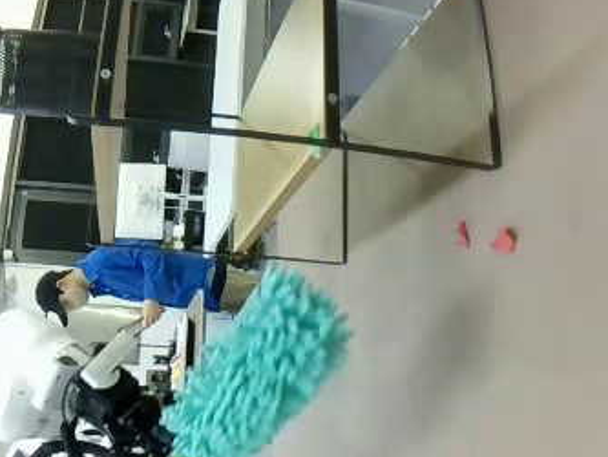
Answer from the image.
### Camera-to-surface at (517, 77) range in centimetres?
Around 53.8 cm.

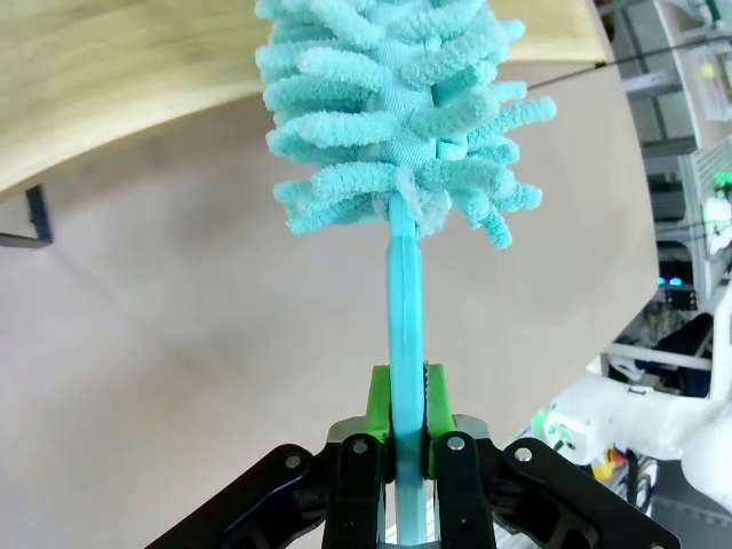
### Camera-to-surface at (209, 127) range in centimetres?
Around 27.5 cm.

